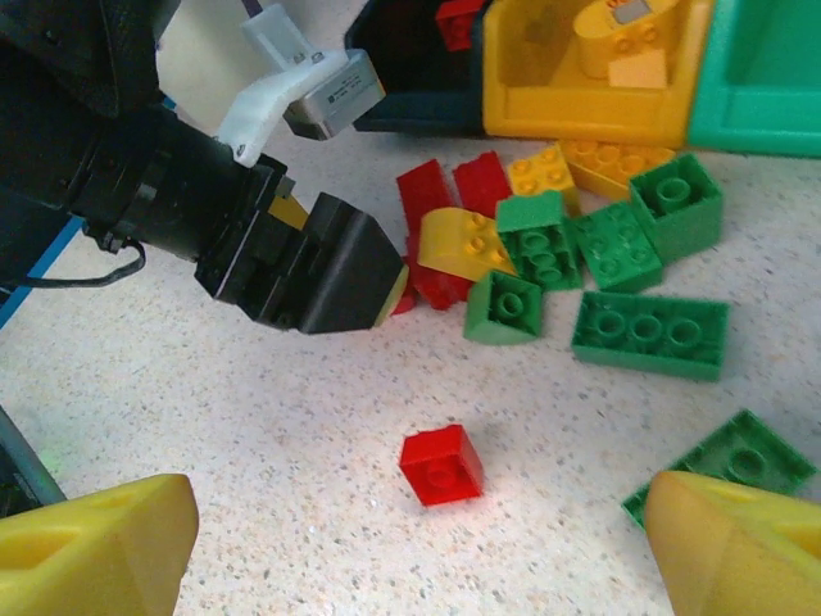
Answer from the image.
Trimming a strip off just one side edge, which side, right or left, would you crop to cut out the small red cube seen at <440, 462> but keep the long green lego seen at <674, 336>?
left
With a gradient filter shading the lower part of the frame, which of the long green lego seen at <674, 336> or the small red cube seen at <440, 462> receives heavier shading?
the small red cube
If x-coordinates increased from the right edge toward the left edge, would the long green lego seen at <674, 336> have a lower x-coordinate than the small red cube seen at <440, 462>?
yes
